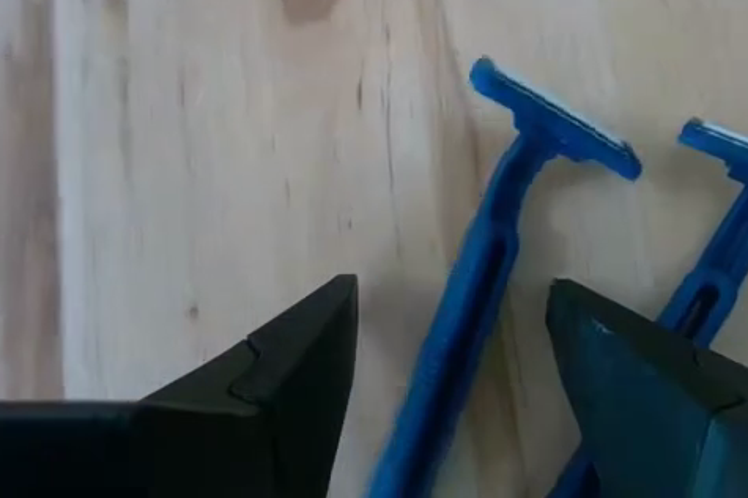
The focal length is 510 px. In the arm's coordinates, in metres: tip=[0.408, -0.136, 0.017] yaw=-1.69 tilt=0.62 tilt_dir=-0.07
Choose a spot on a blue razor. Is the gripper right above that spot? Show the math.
Blue razor: pixel (555, 131)
Where the gripper would land: (457, 309)
Error right in the image ≈ 0.022 m
Error up in the image ≈ 0.038 m
Image right, in the arm's axes = (cos(yaw), sin(yaw)) = (cos(-1.69), sin(-1.69)) = (-0.119, -0.993)
Image up, in the arm's axes = (-sin(yaw), cos(yaw)) = (0.993, -0.119)
Move = error right × image right + error up × image up = 0.022 × (-0.119, -0.993) + 0.038 × (0.993, -0.119) = (0.035, -0.026) m
New position = tip + move = (0.408, -0.136) + (0.035, -0.026) = (0.443, -0.162) m
Length of the move = √(0.035² + (-0.026)²) = 0.044 m
Lined up (within 0.02 m)? 0.044 ≥ 0.02, so no
